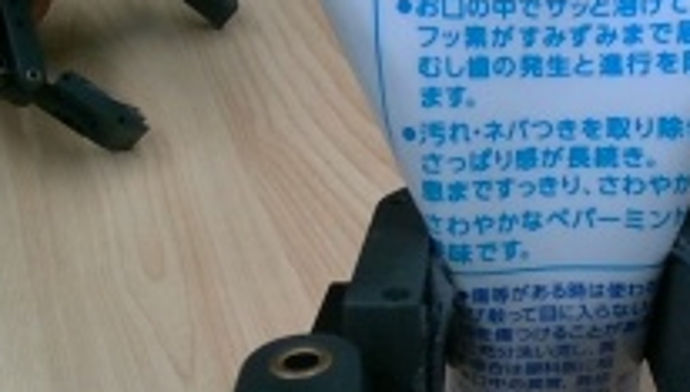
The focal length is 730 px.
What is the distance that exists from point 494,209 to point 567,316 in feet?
0.053

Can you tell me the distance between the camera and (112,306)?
297 millimetres

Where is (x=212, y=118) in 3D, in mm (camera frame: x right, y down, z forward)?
(-60, -37, 363)

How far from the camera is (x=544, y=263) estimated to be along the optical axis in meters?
0.081

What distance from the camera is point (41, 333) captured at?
29.4cm

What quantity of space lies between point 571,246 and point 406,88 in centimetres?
2.6

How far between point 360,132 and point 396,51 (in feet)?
0.878

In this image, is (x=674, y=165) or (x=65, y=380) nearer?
(x=674, y=165)

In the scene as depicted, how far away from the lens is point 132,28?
1.379 feet

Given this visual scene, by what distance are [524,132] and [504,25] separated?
0.012 m

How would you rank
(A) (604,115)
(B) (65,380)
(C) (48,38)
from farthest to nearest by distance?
(C) (48,38) > (B) (65,380) > (A) (604,115)

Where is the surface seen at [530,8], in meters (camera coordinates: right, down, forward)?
(0.019, -0.019, 0.072)

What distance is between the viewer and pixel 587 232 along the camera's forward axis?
0.259ft

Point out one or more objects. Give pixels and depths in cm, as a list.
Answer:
- tube (557, 122): 7.5 cm

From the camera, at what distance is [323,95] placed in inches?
14.32

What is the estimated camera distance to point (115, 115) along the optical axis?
33.4 cm

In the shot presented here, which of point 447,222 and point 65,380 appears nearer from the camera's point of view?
point 447,222

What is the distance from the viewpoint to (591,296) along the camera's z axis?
8.2 centimetres
